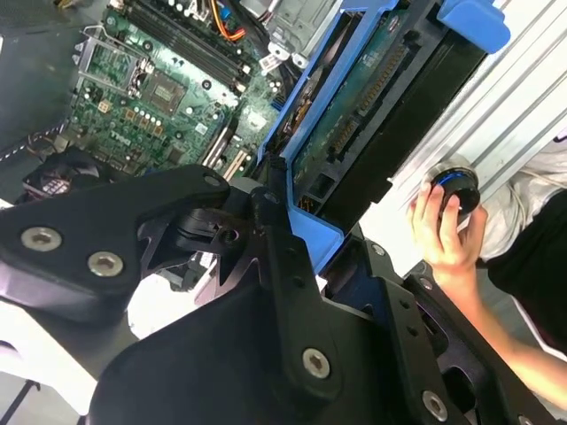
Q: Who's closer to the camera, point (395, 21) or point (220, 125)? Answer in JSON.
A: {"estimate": "point (395, 21)"}
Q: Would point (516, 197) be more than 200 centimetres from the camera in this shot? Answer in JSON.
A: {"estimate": false}
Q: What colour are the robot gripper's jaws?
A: The gripper's jaws are black.
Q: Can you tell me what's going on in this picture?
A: A black robotic gripper is positioned over an opened computer with its insides exposed, while a person's hand holds a round black object beside it.
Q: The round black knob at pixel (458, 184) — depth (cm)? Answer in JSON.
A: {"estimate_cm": 44.2}
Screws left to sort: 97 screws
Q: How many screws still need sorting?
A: 97 screws
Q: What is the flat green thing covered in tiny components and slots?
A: A computer circuit board
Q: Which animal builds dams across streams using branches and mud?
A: Beavers build dams across streams using branches and mud.
